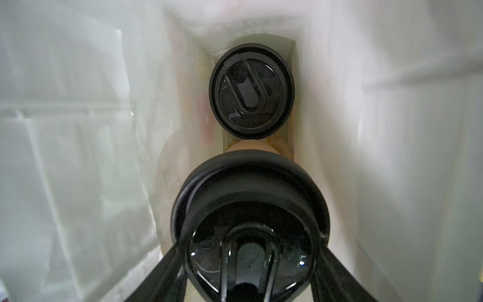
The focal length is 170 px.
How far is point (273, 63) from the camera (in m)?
0.152
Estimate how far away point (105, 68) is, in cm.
8.2
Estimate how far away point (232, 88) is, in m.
0.159
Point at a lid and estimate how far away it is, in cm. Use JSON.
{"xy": [252, 89], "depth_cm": 15.9}
